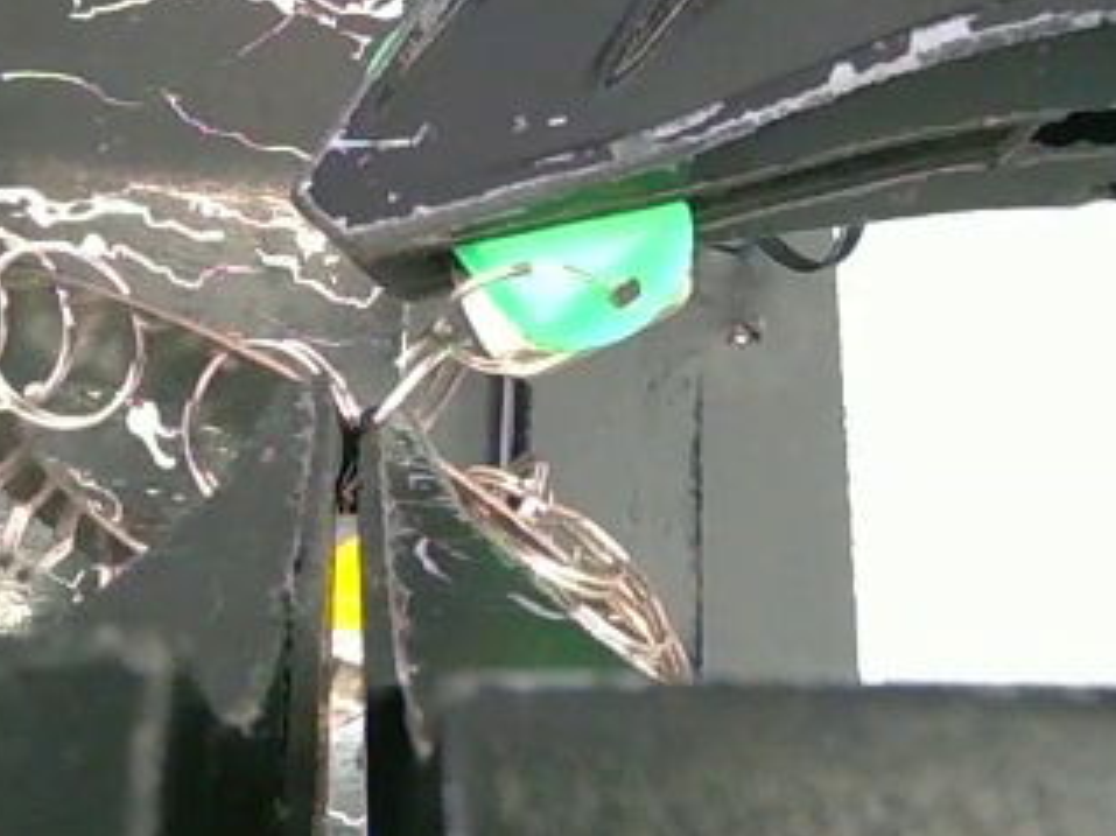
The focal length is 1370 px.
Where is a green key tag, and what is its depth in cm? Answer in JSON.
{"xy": [603, 274], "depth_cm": 13.7}
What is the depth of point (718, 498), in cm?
44.7
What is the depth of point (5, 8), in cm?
43.8
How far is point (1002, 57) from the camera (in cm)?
11.1
